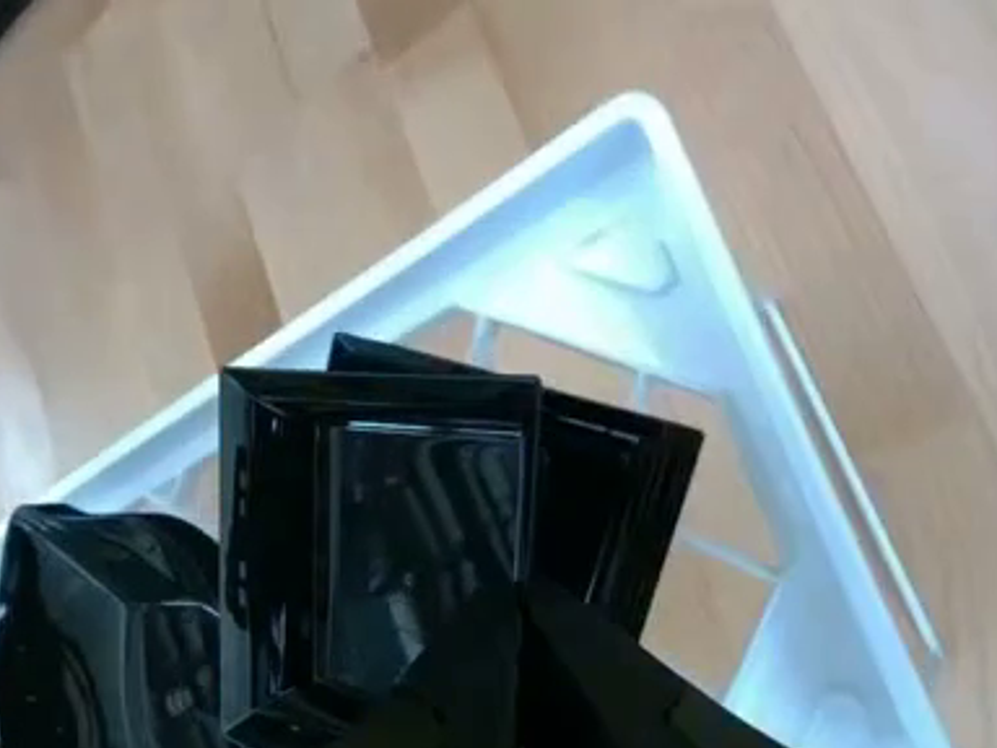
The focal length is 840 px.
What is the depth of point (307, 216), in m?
0.391
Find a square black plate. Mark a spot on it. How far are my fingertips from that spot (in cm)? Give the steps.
Where the fingertips would meet: at (516, 623), depth ≈ 11.0 cm
Square black plate: at (375, 476), depth ≈ 13.0 cm
Forward = object depth − fingertip depth = 13.0 − 11.0 = 2.0 cm
Right of the fingertips ≈ -2.0 cm
Down from the fingertips ≈ -1.9 cm
Straight-line distance = √(forward² + right² + down²) = √(2.0² + (-2.0)² + (-1.9)²) = 3.4 cm
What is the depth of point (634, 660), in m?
0.080
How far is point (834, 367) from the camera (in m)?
0.270
